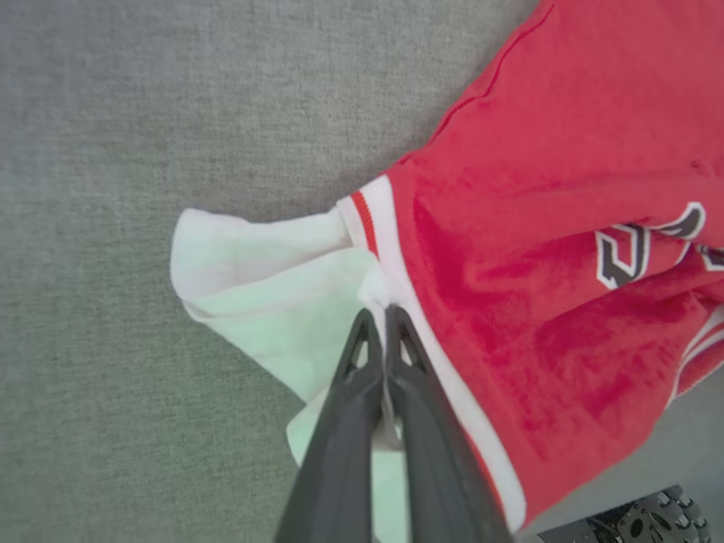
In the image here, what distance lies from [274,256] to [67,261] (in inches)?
2.42

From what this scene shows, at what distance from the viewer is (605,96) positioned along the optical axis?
0.461 feet

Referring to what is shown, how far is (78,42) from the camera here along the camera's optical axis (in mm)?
110

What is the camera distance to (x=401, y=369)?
77 millimetres

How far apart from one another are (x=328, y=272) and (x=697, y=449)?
21.4cm

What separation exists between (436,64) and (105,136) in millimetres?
109

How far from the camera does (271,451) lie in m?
0.131

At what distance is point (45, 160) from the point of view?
0.109 meters

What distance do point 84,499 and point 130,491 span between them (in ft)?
0.045

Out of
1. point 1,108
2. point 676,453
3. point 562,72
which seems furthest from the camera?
point 676,453

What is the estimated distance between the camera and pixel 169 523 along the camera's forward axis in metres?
0.128

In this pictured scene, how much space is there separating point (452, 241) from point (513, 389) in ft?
0.179

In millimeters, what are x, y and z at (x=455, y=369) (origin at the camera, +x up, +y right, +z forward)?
(-31, 29, 116)

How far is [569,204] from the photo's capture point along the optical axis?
117 millimetres

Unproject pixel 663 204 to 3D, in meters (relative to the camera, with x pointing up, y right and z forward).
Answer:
(0.022, 0.102, 0.117)

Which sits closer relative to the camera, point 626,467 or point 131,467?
point 131,467

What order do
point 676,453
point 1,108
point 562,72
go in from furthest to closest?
point 676,453
point 562,72
point 1,108

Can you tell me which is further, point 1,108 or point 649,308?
point 649,308

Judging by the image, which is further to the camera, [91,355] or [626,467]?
[626,467]

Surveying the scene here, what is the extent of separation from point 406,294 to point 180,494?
0.101m

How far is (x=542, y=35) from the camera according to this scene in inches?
5.28

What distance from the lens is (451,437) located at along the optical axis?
6.2 cm

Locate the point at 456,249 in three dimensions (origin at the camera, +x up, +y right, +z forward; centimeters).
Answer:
(0.7, 3.0, 11.5)
